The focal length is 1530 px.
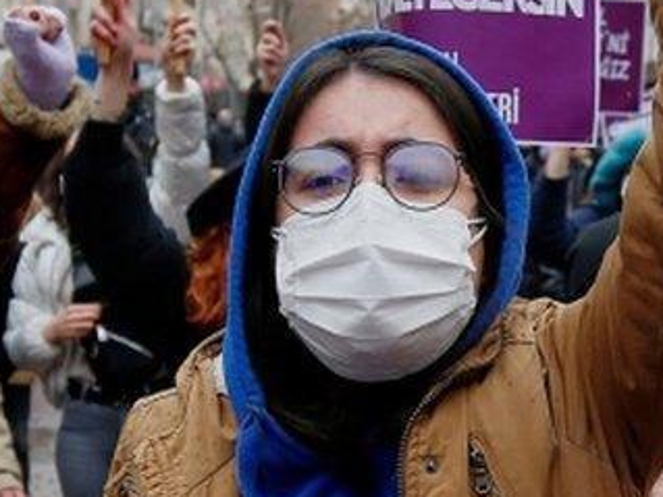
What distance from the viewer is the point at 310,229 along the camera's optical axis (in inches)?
72.9

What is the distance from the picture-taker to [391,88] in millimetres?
1879

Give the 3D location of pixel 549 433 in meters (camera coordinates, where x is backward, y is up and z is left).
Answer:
(-1.71, -0.21, -0.25)

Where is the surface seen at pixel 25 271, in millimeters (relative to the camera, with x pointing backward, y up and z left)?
(-5769, -82, 1078)

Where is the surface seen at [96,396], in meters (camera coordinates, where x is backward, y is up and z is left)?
(-4.84, -0.45, 0.70)

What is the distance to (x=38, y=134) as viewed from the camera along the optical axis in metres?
3.16

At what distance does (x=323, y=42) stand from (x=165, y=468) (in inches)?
21.8

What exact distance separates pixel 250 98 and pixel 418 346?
551 cm

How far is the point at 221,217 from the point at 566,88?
0.96m

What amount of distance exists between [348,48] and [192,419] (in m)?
0.50

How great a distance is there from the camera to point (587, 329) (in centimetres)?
173

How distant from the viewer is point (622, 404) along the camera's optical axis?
5.56ft

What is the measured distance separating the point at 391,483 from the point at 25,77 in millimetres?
1581

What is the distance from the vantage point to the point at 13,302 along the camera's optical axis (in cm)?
579

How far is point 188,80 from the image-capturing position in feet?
13.8

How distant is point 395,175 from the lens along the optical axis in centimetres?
185

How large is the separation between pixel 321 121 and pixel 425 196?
168mm

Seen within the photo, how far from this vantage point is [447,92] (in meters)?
1.87
